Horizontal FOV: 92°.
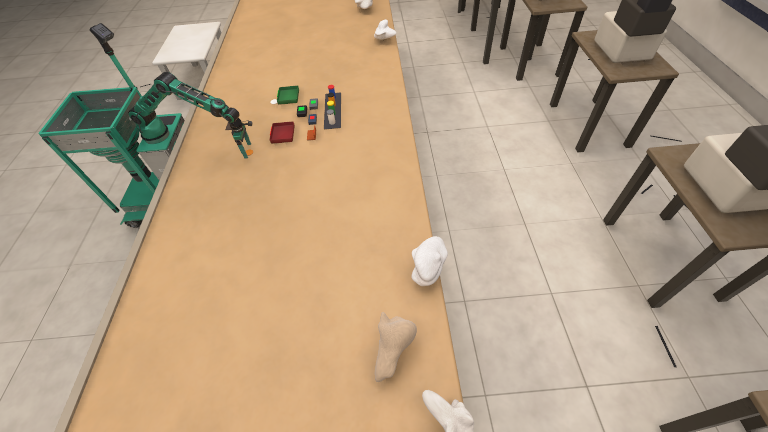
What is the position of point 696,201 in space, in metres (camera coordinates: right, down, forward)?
(1.726, -0.080, 2.052)

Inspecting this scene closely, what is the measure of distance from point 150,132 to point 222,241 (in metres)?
1.10

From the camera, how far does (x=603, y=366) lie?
88.46 inches

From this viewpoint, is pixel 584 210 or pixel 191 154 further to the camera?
pixel 584 210

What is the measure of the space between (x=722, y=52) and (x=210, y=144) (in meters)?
4.96

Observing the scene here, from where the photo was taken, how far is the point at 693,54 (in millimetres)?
4125

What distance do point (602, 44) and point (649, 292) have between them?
1.97 metres

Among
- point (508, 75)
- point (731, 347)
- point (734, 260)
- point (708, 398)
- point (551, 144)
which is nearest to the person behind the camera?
point (708, 398)

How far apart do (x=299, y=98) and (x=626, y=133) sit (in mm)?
3004

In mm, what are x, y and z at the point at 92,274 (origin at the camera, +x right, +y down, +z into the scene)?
(-2249, 451, 2867)

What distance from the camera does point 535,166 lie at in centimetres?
330.3

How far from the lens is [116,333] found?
172.7cm

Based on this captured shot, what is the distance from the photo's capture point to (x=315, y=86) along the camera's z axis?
2892 millimetres

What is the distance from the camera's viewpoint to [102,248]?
3.02 metres

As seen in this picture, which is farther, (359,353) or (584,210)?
(584,210)

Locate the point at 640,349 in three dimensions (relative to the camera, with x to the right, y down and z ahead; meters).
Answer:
(1.584, 0.825, 2.295)

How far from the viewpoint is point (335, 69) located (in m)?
3.03

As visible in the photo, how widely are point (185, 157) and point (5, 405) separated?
188.2 cm

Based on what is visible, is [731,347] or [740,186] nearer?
[740,186]

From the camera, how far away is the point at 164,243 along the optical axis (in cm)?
203.4

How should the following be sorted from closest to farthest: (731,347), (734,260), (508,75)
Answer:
(731,347), (734,260), (508,75)

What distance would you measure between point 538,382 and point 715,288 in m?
1.44

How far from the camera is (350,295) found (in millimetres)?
1778
